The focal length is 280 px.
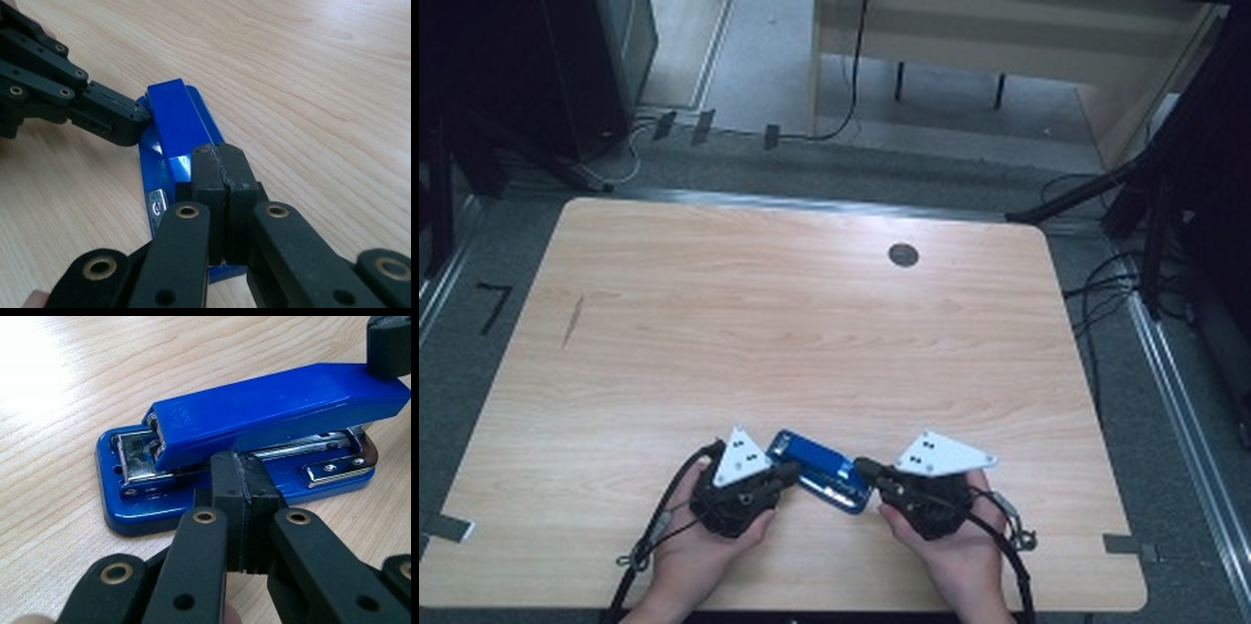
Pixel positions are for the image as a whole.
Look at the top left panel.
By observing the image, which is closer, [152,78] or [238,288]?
[238,288]

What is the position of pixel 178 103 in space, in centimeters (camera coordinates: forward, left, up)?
(15.0, 1.4, 2.7)

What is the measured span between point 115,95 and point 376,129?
169 millimetres

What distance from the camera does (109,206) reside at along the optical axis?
0.534ft

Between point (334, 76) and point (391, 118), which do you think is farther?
point (334, 76)

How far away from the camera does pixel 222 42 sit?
258mm

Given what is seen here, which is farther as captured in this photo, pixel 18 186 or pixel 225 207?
pixel 18 186

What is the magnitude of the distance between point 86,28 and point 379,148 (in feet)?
0.95

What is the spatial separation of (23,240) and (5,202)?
3.3cm

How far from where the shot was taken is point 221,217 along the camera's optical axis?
79 mm

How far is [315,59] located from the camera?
0.24 m

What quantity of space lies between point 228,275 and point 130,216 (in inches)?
2.51

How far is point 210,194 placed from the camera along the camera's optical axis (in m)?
0.08

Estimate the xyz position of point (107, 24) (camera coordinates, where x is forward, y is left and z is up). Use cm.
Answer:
(29.0, 10.4, 13.7)

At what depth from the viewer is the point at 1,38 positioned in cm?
14.2

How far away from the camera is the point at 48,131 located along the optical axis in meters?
0.20

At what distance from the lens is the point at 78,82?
15.2cm

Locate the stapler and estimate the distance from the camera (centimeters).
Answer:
(174, 118), 13.6 centimeters
